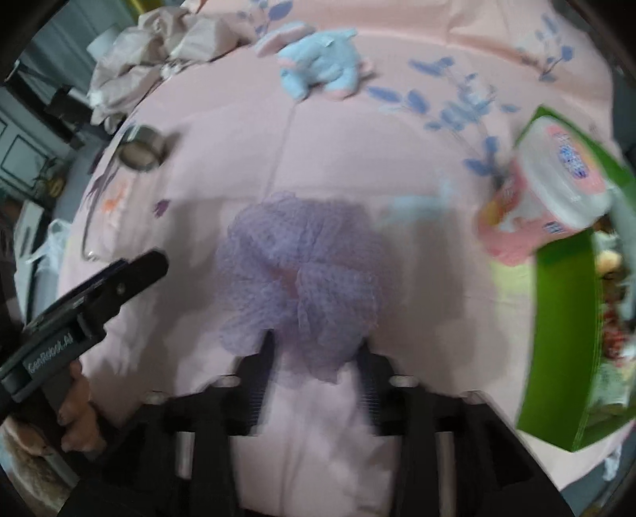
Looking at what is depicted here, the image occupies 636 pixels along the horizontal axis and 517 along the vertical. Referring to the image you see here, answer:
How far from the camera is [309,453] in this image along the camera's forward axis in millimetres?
136

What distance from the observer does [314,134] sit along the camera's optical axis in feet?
0.687

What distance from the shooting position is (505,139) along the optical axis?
0.176 m

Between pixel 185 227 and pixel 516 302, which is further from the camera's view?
pixel 185 227

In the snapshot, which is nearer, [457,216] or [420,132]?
[457,216]

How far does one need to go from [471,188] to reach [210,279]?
0.763 feet

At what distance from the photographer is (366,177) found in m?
0.188

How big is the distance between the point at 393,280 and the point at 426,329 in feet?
0.134

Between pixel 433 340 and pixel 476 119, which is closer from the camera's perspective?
pixel 433 340

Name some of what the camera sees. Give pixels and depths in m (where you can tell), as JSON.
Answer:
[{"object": "pink bedsheet", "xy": [318, 151], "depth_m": 0.203}, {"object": "purple mesh bath puff", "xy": [301, 274]}, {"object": "green box", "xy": [568, 318]}, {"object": "pink-and-white bottle", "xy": [545, 195]}]

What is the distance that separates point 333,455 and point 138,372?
0.186 meters

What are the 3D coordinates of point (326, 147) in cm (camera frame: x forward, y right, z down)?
(20.3, 1.0, -11.3)

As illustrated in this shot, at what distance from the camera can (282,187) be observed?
19.8 cm

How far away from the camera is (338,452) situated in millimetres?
134

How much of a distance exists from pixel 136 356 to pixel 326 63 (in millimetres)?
335

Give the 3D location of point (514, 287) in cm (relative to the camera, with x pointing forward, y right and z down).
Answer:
(14.5, 15.4, 1.2)

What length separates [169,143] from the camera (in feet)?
0.810

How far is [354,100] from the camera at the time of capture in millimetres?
217
